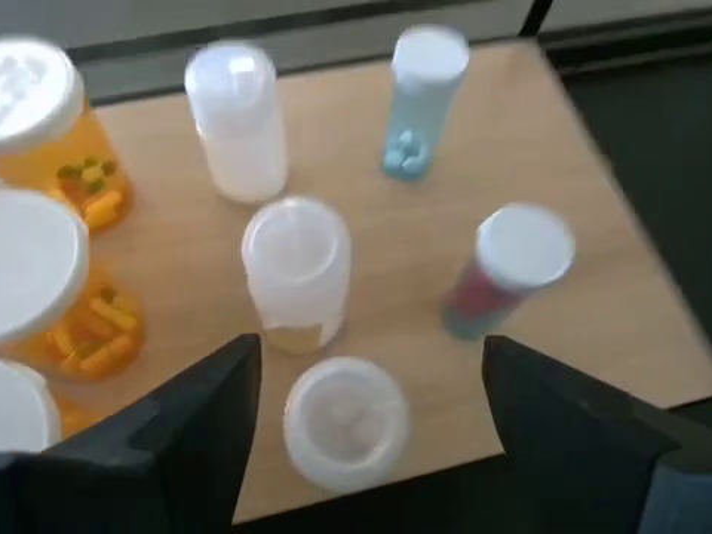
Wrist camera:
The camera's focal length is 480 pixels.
farther from camera: point 169,316 than point 479,249? (yes/no) Yes
farther from camera: point 160,365 than point 610,407? (yes/no) Yes
need distance point 355,316 to point 169,316
Answer in mm. They're about 74 mm apart.
How far is point 28,172 from me, looking through this camera? Answer in mm. It's roughly 158 mm from the lens.
